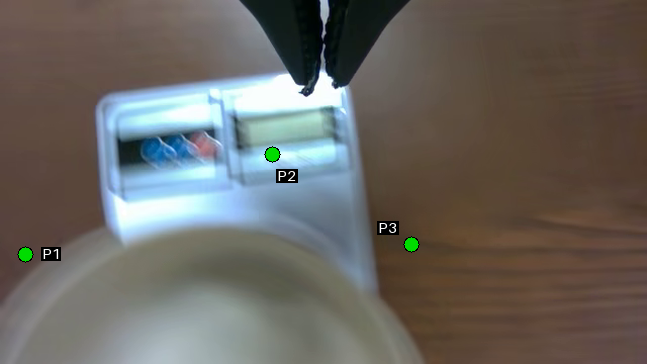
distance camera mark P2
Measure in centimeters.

Roughly 19.7 cm

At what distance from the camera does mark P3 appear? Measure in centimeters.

Roughly 22.2 cm

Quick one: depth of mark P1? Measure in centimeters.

Roughly 21.9 cm

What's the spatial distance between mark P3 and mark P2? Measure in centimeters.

Roughly 11.1 cm

